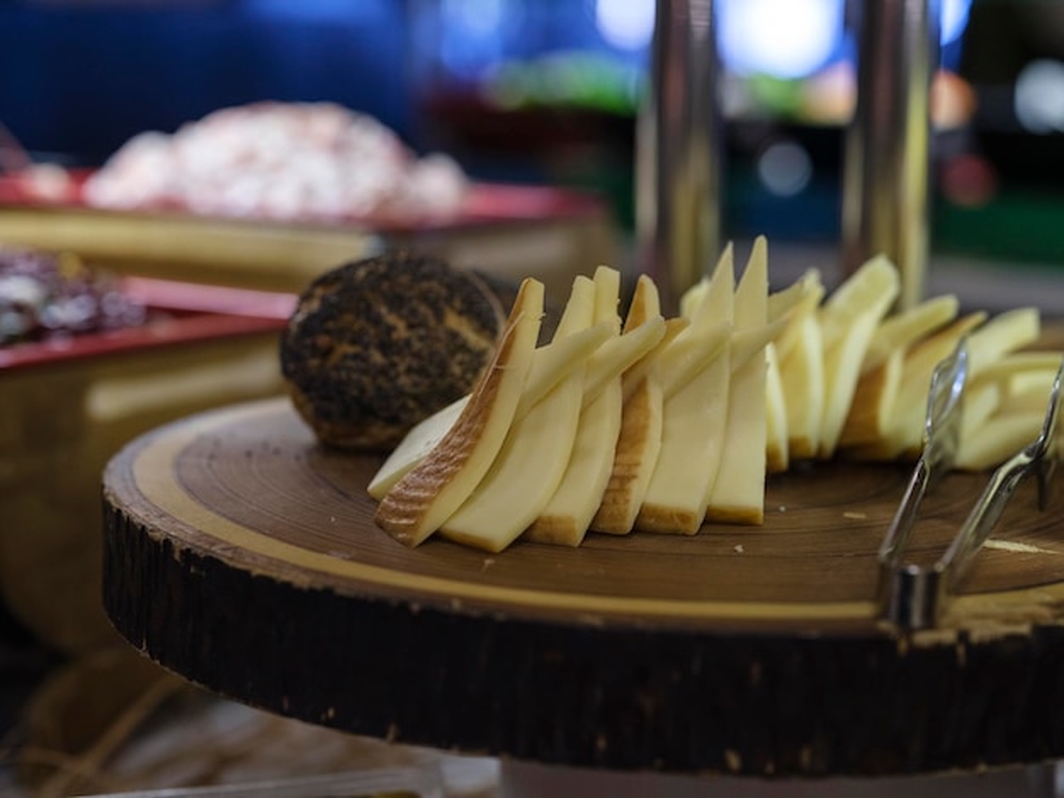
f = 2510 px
To pick up the seeded bread roll at pixel (x=386, y=347), how wide is it across? Answer in a sentence.
The seeded bread roll at pixel (x=386, y=347) is approximately 80 millimeters in width.
What's the biggest dimension of the sliced cheese at pixel (x=694, y=425)? Answer in a sentence.
At its longest, the sliced cheese at pixel (x=694, y=425) measures roughly 90 millimeters.
Straight-line distance, the seeded bread roll at pixel (x=386, y=347) to the row of cheese slices at pixel (x=680, y=406)? Answer in a sentence.
The Euclidean distance from the seeded bread roll at pixel (x=386, y=347) to the row of cheese slices at pixel (x=680, y=406) measures 130 millimeters.
How long is the white cheese slice at pixel (x=747, y=410), as best you can tell? Answer in a sentence.
Measured end to end, the white cheese slice at pixel (x=747, y=410) is approximately 90 millimeters.
